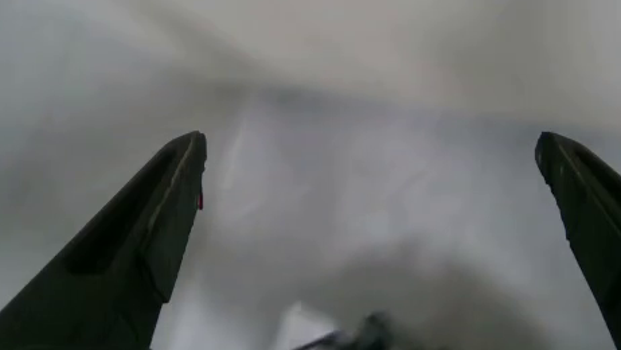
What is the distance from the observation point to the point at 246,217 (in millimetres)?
990

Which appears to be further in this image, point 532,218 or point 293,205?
point 293,205

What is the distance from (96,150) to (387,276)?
1.853ft

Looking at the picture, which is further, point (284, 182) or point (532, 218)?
point (284, 182)

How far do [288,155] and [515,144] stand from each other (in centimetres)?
46.7

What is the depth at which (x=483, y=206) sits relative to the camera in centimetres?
69.7

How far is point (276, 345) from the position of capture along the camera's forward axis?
2.866 feet

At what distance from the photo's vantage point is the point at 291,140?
96.4 cm

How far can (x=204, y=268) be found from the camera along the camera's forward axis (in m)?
1.033

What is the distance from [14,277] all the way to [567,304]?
2.831ft

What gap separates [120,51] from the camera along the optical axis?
31.22 inches

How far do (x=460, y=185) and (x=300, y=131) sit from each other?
0.373 meters

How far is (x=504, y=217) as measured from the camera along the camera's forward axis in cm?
67.5

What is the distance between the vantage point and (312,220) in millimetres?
890

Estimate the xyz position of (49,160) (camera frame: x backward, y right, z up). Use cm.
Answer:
(-75.8, -43.1, 2.5)

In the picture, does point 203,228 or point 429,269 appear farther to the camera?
point 203,228

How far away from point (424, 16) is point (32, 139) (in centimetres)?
65.3

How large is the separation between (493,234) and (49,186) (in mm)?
735

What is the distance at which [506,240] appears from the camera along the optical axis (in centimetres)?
66.8

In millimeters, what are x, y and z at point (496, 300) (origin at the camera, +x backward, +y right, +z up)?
(-657, 283, -191)

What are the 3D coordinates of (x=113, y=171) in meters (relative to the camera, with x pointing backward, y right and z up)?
(-0.848, -0.365, 0.007)
